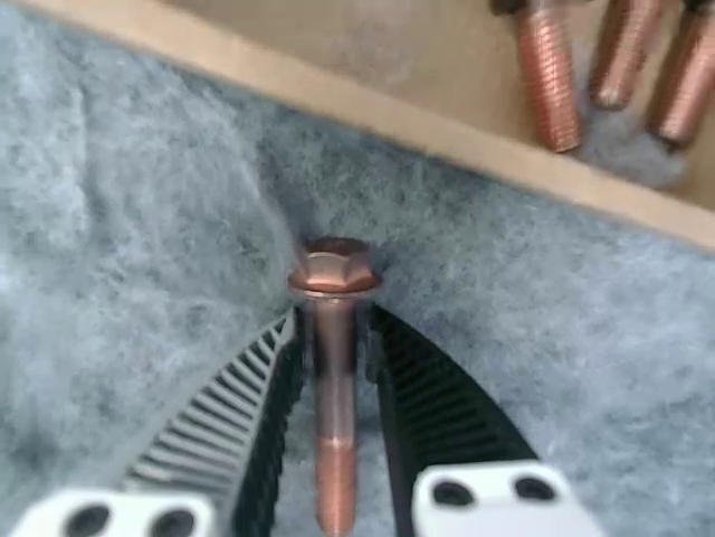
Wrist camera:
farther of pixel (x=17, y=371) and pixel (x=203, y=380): Pixel (x=17, y=371).
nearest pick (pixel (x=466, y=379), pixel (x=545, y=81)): Pixel (x=466, y=379).
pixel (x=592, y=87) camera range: 5.2in.
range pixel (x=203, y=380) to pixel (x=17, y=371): 2.5in.
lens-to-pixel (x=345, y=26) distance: 4.7in.
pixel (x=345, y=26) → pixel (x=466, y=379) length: 3.4in.
